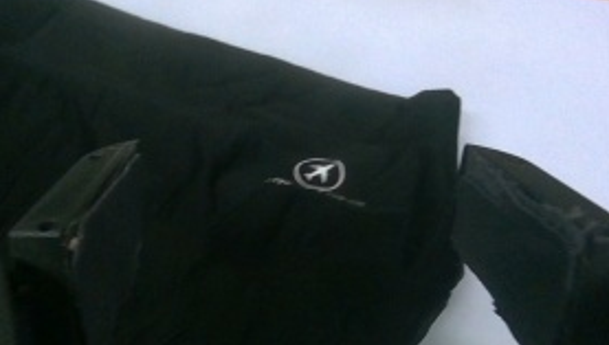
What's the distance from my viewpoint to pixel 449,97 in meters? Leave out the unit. 0.237
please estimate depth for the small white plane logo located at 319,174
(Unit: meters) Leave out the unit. 0.228
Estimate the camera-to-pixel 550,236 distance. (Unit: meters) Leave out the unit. 0.076
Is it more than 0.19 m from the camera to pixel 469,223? No
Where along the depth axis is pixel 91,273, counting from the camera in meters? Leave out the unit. 0.069
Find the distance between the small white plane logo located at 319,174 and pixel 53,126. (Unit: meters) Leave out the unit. 0.140
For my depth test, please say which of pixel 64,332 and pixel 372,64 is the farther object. pixel 372,64
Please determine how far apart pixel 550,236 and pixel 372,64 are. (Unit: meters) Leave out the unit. 0.212
